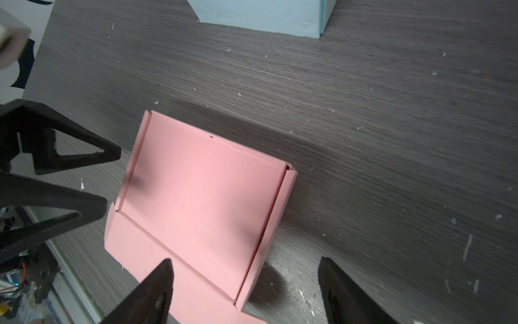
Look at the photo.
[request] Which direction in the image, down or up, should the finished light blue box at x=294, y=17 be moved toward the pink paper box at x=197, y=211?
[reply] Down
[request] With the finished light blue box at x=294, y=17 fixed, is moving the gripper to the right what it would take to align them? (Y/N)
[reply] Y
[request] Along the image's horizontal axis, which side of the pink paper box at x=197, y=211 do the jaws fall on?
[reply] Right
